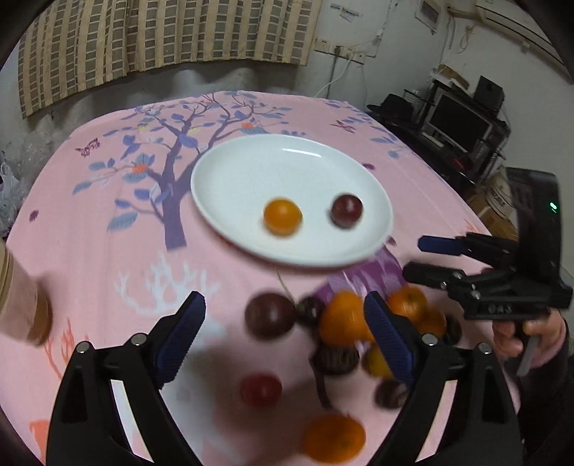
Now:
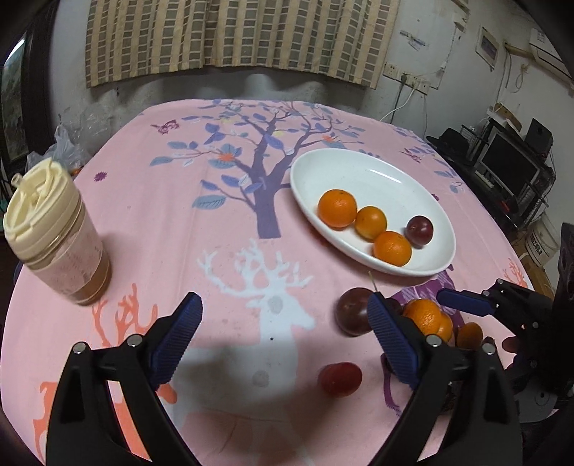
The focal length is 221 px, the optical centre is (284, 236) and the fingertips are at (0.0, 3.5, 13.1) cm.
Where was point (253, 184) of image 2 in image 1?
[162, 192]
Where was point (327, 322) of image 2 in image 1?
[239, 330]
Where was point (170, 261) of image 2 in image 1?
[93, 290]
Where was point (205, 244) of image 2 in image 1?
[119, 266]
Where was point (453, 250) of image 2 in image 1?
[389, 223]
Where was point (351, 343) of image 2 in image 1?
[269, 349]
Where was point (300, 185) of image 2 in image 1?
[204, 185]
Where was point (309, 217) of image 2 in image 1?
[208, 221]
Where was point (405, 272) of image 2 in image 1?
[330, 260]
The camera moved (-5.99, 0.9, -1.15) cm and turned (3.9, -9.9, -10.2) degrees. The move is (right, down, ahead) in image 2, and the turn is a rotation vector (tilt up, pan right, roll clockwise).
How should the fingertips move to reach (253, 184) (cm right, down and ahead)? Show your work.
Match in image 1: (162, 192)
Lens distortion: too large to triangulate
Estimated depth ≈ 29.0 cm
Right of the camera ≈ -4.1 cm
Down from the camera ≈ -7.0 cm
From the fingertips = (right, down, depth) − fingertips = (-4.1, -7.0, 29.0) − (0.0, 3.5, 13.1) = (-4.1, -10.5, 15.9) cm
Is that point where the fingertips would close? no
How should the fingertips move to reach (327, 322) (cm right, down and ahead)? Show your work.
Match in image 1: (239, 330)
Lens distortion: too large to triangulate
Estimated depth ≈ 18.1 cm
Right of the camera ≈ 3.8 cm
Down from the camera ≈ 7.6 cm
From the fingertips = (right, down, depth) − fingertips = (3.8, 7.6, 18.1) − (0.0, 3.5, 13.1) = (3.8, 4.1, 5.0) cm
Is that point where the fingertips would close? no
